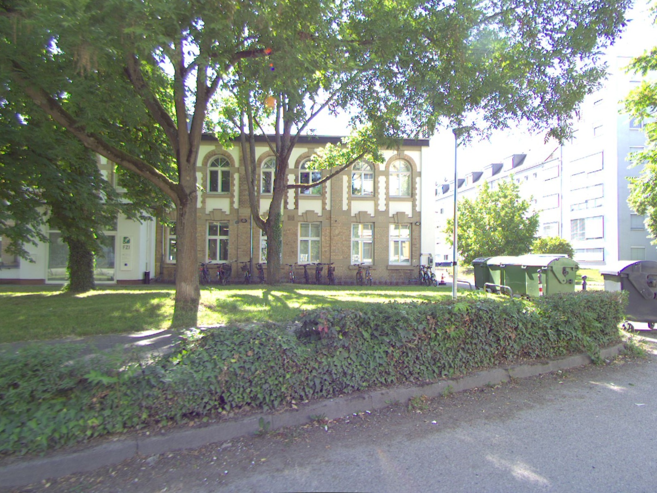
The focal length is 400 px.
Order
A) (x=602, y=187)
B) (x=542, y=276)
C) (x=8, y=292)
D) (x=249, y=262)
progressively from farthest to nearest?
1. (x=602, y=187)
2. (x=249, y=262)
3. (x=8, y=292)
4. (x=542, y=276)

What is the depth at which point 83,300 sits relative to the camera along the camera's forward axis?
9903 mm

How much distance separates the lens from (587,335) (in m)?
6.22

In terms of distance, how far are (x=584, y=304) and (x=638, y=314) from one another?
3216mm

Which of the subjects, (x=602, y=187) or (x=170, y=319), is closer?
(x=170, y=319)

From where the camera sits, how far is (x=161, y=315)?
768 centimetres

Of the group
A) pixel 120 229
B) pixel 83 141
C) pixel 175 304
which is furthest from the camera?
pixel 120 229

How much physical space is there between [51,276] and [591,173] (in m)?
46.6

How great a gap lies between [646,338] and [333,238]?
621 inches

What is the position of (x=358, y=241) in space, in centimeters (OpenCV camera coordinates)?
(166, -25, 2277)

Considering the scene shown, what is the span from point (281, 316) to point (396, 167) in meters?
16.5

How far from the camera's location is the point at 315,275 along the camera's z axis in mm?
20965

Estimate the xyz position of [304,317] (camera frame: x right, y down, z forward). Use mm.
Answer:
(-489, 1366, 8100)

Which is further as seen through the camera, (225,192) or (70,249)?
(225,192)

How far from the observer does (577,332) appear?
19.7ft

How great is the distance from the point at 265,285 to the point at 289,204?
8.15 meters

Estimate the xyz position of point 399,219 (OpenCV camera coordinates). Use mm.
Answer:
(3938, -1432, 22358)

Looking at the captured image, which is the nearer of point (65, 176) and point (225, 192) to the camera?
point (65, 176)

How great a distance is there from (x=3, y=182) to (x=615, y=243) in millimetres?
45398

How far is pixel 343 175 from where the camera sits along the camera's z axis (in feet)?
73.0

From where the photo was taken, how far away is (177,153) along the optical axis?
886cm

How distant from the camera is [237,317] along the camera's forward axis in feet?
25.1

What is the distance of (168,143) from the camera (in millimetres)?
9058
